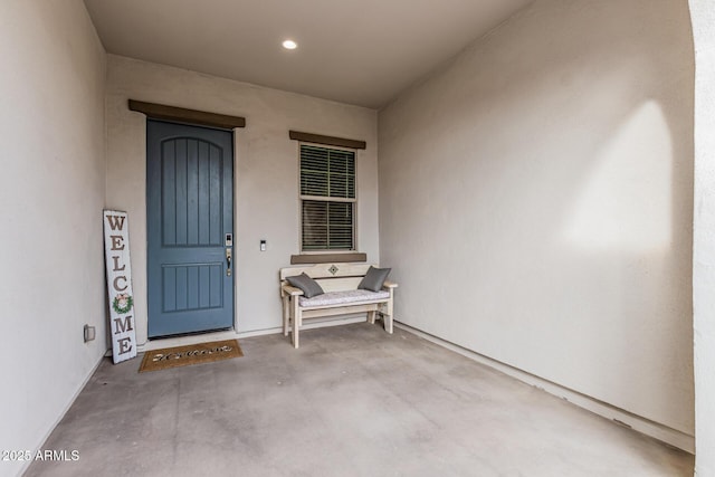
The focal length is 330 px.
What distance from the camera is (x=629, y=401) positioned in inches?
80.4

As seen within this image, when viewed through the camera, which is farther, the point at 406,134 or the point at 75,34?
the point at 406,134

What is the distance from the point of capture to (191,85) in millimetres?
3730

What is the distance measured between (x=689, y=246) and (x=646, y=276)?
0.88 feet

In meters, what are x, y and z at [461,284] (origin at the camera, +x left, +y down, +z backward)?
(-1.05, 0.46, -3.33)

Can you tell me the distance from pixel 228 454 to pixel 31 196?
1.75m

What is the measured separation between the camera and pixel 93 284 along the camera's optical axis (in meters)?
2.85

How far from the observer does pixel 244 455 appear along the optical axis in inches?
71.2

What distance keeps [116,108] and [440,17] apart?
3284mm

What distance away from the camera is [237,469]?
1688 mm

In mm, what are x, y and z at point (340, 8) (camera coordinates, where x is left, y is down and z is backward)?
(142, -1886, -2713)

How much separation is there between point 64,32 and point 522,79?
338 centimetres

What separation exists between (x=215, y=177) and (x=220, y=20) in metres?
1.63

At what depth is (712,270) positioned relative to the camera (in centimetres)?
149

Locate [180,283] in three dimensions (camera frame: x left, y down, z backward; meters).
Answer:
(1.99, 0.50, -3.73)

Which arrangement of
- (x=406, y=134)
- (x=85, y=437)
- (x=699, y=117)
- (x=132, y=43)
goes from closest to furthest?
(x=699, y=117) < (x=85, y=437) < (x=132, y=43) < (x=406, y=134)

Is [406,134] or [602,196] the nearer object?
[602,196]

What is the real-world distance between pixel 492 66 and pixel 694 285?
7.63 ft

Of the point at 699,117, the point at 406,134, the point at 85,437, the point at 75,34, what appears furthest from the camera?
the point at 406,134

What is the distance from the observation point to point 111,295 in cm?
316

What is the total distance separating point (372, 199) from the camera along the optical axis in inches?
191

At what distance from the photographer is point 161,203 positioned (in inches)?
143

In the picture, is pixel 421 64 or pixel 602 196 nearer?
pixel 602 196
